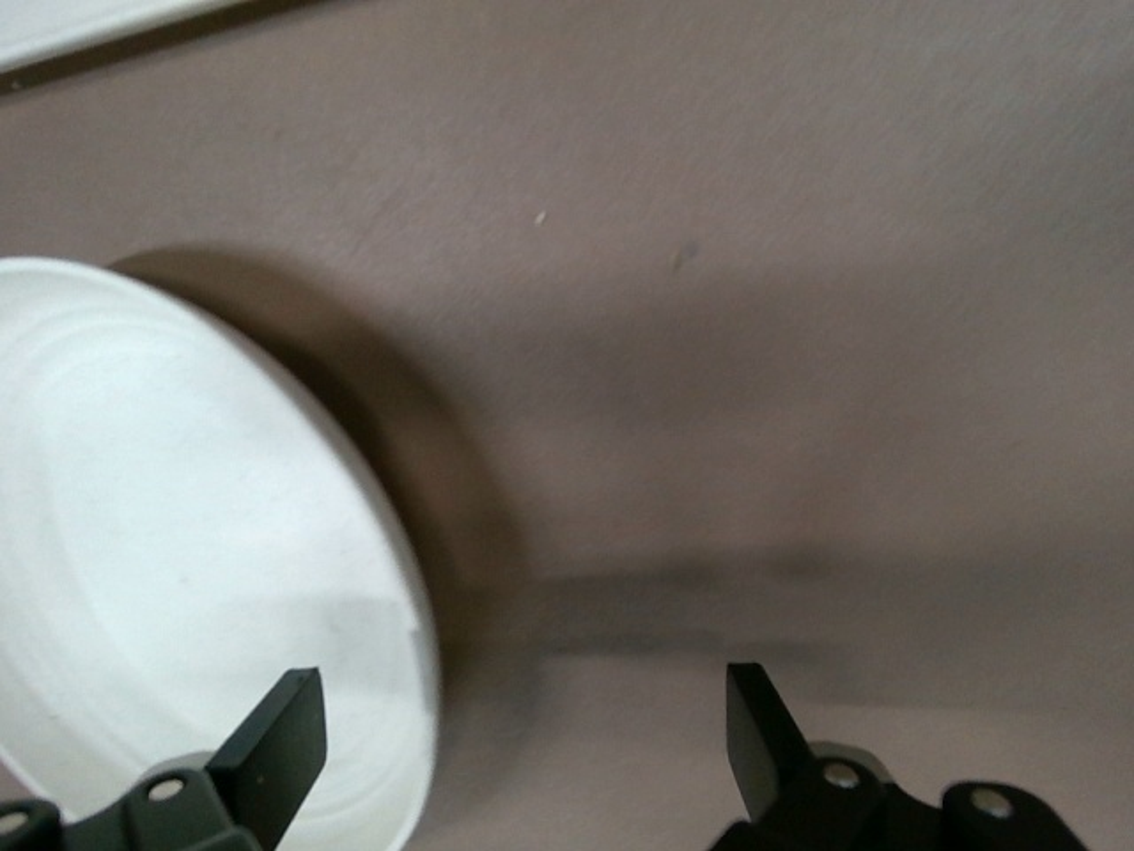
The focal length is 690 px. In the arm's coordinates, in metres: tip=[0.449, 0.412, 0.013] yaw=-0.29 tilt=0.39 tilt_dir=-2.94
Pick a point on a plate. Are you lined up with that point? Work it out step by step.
Plate: at (202, 541)
Going straight down, the gripper lands at: (549, 642)
Error right in the image ≈ -0.111 m
Error up in the image ≈ 0.012 m
Image right, in the arm's axes = (cos(yaw), sin(yaw)) = (cos(-0.29), sin(-0.29)) = (0.958, -0.286)
Image up, in the arm's axes = (-sin(yaw), cos(yaw)) = (0.286, 0.958)
Move = error right * image right + error up * image up = -0.111 * (0.958, -0.286) + 0.012 * (0.286, 0.958) = (-0.103, 0.043) m
Target = tip + move = (0.449, 0.412) + (-0.103, 0.043) = (0.346, 0.455) m
Distance to move = sqrt((-0.103)^2 + 0.043^2) = 0.112 m
Lined up (within 0.02 m)? 0.112 >= 0.02, so no
